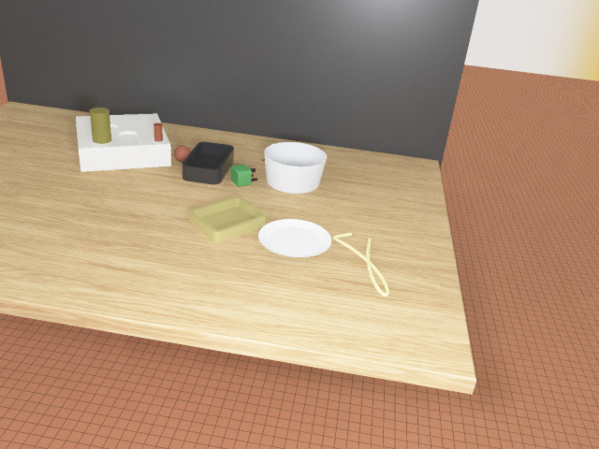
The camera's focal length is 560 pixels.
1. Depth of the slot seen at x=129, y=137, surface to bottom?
Around 8 mm.
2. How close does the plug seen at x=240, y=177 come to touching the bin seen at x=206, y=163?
Around 17 mm.
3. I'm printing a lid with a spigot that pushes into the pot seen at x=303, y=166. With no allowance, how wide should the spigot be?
Around 132 mm.
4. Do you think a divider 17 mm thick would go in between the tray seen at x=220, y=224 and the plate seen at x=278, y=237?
No.
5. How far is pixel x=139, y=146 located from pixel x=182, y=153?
Around 96 mm.
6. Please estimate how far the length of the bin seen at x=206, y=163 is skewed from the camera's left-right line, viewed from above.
Around 83°.
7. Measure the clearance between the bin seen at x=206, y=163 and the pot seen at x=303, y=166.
Around 86 mm.
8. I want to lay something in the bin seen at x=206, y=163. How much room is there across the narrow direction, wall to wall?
Around 74 mm.
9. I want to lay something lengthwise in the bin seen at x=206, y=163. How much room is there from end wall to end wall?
Around 136 mm.
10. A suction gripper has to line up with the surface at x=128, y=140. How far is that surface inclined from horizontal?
Around 5°.
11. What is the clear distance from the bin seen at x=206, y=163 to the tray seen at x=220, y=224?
Around 104 mm.
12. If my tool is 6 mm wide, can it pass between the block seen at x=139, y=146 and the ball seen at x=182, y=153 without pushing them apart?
Yes.
